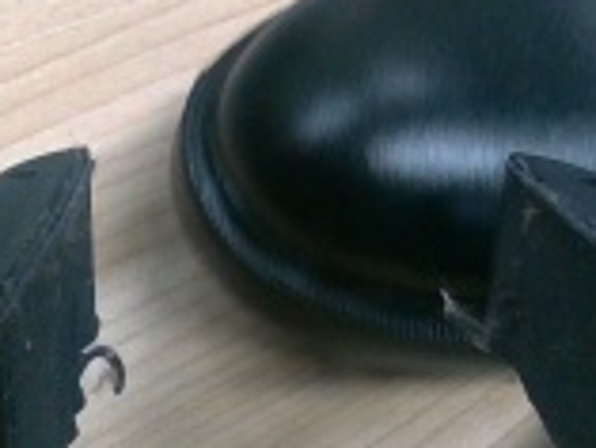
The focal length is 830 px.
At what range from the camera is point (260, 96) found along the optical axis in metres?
0.146

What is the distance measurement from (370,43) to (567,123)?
36 millimetres

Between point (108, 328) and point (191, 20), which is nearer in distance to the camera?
point (108, 328)

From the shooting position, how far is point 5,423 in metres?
0.072

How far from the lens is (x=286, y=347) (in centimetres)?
16.1

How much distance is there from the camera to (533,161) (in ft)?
0.339

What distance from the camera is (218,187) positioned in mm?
156

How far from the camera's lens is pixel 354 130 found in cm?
12.9

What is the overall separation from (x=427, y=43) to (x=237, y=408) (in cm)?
7.4

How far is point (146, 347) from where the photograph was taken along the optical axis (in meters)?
0.156

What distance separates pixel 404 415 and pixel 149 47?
0.330 feet

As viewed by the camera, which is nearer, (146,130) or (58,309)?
(58,309)

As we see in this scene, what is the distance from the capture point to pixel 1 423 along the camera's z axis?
0.236 feet

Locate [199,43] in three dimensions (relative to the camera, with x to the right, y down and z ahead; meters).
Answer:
(-0.024, -0.043, 0.194)

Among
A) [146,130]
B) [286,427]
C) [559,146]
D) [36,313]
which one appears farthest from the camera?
[146,130]

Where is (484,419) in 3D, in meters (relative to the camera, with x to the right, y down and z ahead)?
(0.034, 0.037, 0.161)

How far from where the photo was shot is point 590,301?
0.087 metres

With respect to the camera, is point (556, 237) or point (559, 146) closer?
point (556, 237)

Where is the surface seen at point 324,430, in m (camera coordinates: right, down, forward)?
(0.004, 0.038, 0.154)

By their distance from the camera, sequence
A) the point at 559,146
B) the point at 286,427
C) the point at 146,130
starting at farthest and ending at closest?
the point at 146,130 > the point at 286,427 > the point at 559,146

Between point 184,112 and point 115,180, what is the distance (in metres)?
0.021

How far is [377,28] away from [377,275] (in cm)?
4.5

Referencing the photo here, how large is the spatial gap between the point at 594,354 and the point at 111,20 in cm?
14.4
